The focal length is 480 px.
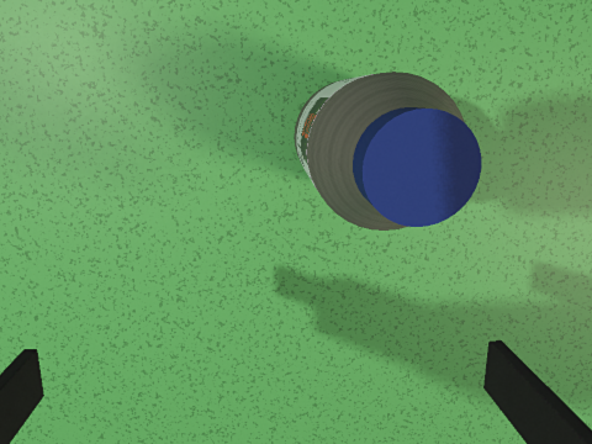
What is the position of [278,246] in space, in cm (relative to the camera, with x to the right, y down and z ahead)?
(-0.9, 1.2, 23.3)

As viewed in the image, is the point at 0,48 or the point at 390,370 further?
the point at 390,370

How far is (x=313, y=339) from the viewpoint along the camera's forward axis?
0.248 metres

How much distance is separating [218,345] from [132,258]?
0.206 feet

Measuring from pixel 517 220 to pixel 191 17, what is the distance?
0.584 feet

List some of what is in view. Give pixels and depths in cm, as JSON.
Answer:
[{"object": "bottle", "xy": [387, 151], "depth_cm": 12.1}]

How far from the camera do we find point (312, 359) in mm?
251

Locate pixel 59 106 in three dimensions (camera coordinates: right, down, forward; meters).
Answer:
(-0.106, -0.052, 0.209)

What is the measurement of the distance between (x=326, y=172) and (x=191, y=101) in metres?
0.095

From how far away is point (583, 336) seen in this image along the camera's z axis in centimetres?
25.8

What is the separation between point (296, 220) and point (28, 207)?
0.127 meters

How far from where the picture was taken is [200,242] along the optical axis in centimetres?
23.0

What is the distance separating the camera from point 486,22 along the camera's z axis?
0.703ft

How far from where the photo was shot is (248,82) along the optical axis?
0.213 metres

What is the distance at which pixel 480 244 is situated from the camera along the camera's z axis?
0.790ft

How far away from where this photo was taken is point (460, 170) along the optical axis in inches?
4.88

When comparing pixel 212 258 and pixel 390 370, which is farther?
pixel 390 370
